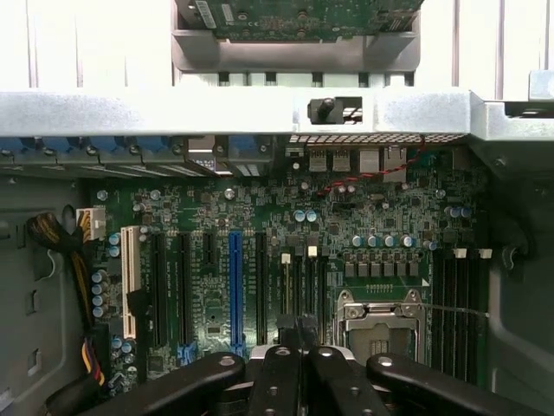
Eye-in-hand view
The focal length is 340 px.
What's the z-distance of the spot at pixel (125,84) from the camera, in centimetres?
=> 28.2 centimetres
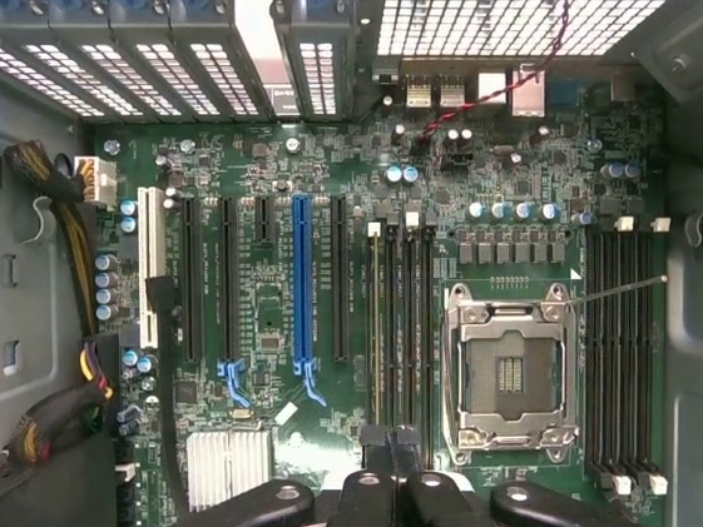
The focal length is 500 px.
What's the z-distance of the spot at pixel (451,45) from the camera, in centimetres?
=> 23.3 centimetres
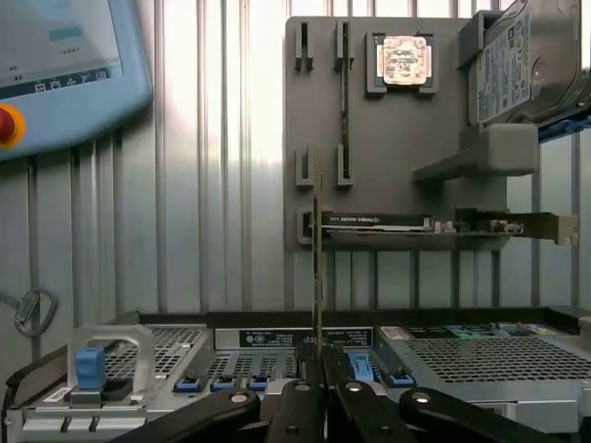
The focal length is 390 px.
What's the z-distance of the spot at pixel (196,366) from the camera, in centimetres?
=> 27.3 centimetres
